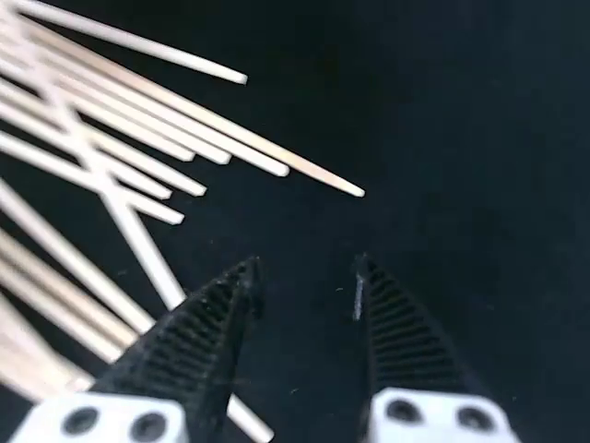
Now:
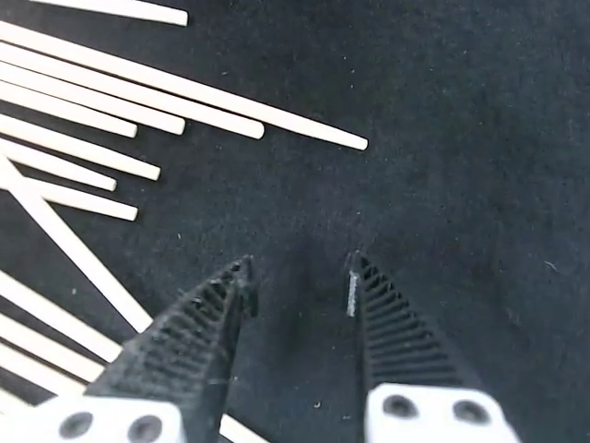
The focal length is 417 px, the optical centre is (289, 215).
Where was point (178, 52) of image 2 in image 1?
[233, 103]
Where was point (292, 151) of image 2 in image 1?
[307, 190]
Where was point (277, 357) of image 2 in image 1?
[273, 347]
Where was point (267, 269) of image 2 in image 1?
[276, 276]
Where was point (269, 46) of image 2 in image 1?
[301, 108]
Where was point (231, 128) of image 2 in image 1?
[263, 166]
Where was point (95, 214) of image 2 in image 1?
[152, 215]
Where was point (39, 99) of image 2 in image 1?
[124, 122]
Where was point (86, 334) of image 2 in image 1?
[131, 306]
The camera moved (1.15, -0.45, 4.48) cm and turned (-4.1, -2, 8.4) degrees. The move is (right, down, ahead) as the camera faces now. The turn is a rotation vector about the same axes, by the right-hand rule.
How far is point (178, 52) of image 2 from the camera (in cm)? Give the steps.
In image 1: (233, 103)
Lens distortion: small
Corrected for the turn = (233, 103) rotated by (4.1, 2, -8.4) degrees = (228, 80)
Shift in x = 228 - 178 = 50 px
Pixels from centre = 228 - 289 = -61 px
Depth = (focal length * move right - pixels from centre * move ahead) / shift = (417 * 1.15 - (-61) * 4.48) / 50 = (479.55 - (-273.28)) / 50 = 752.83 / 50 = 15.1 cm
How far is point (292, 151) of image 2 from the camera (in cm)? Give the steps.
In image 1: (307, 190)
Lens distortion: small
Corrected for the turn = (307, 190) rotated by (4.1, 2, -8.4) degrees = (316, 156)
Shift in x = 316 - 292 = 24 px
Pixels from centre = 316 - 289 = 27 px
Depth = (focal length * move right - pixels from centre * move ahead) / shift = (417 * 1.15 - 27 * 4.48) / 24 = (479.55 - 120.96) / 24 = 358.59 / 24 = 14.9 cm
